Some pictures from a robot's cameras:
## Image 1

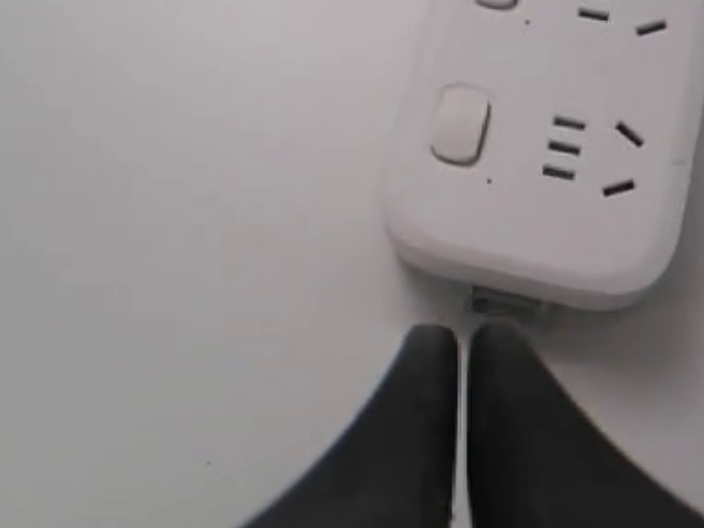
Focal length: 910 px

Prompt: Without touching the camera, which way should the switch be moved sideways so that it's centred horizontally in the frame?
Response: Left

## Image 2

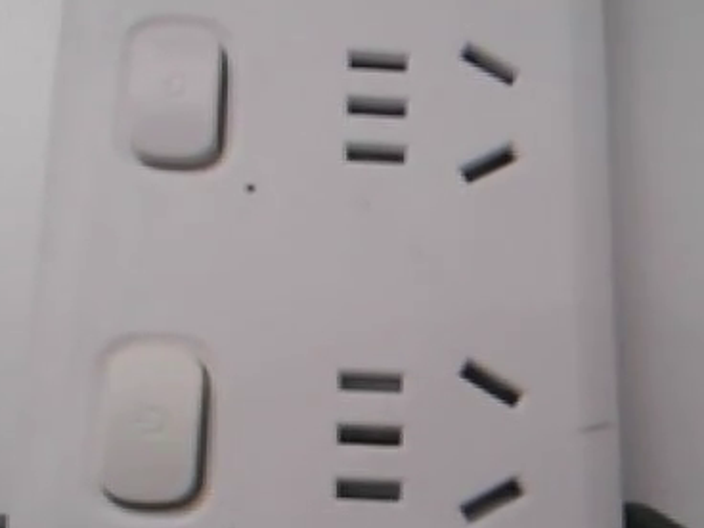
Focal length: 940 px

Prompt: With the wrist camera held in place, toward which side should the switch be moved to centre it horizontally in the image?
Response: Right

